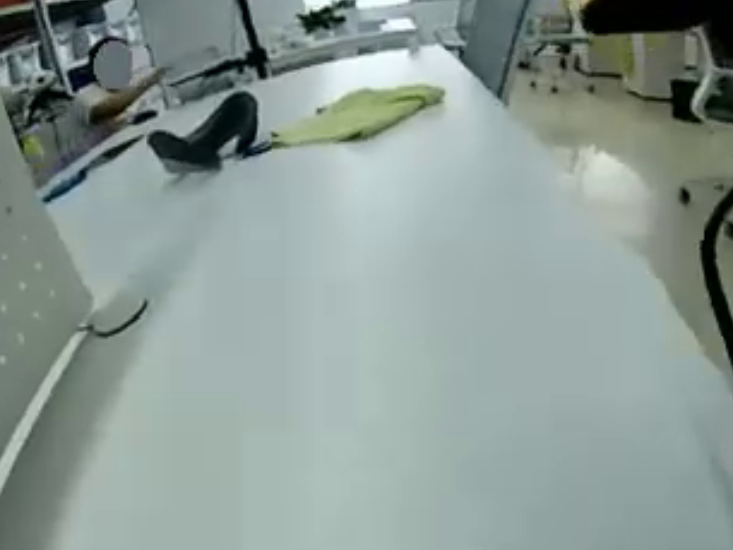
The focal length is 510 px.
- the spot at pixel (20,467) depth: 256 millimeters
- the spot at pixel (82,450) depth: 256 millimeters
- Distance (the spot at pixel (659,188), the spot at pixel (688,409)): 2389 millimeters
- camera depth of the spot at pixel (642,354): 225 millimeters
